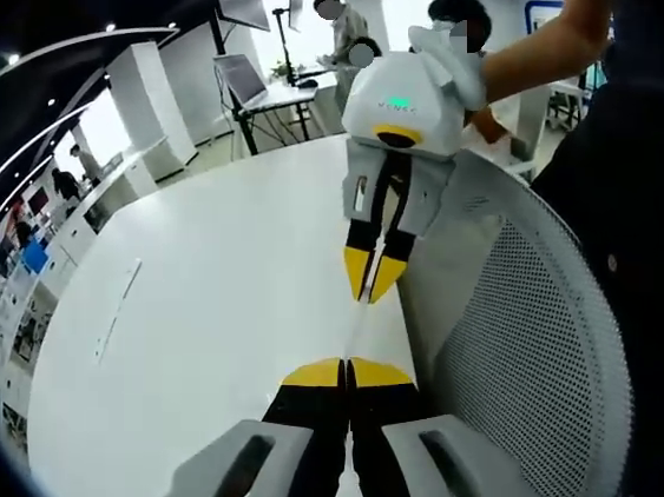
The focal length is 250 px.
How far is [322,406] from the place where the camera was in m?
0.069

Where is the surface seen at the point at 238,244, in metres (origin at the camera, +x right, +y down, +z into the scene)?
(-0.176, -0.007, 0.451)

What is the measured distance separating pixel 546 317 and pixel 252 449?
0.215m

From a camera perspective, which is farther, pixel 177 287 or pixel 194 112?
pixel 194 112

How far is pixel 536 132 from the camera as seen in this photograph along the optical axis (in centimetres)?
68.5

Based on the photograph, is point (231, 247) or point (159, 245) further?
point (159, 245)

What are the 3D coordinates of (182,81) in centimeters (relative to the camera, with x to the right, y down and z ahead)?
(-283.2, -307.6, 327.4)

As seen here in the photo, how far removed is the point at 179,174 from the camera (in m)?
3.452

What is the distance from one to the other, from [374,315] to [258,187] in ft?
1.474

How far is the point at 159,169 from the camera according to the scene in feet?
11.432

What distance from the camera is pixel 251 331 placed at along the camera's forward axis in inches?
12.26

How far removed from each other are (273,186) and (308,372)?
0.547 m

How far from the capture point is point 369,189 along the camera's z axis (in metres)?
0.186

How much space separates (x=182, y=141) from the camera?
3.599 meters

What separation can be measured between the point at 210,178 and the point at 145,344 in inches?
23.23

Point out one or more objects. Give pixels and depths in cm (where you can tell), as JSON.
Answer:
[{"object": "white table", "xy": [203, 313], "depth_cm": 34.8}, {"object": "grey mesh chair", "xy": [533, 349]}, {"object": "clear bag", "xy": [354, 335]}]

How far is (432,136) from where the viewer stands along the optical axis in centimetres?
11.7

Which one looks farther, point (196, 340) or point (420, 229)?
point (196, 340)
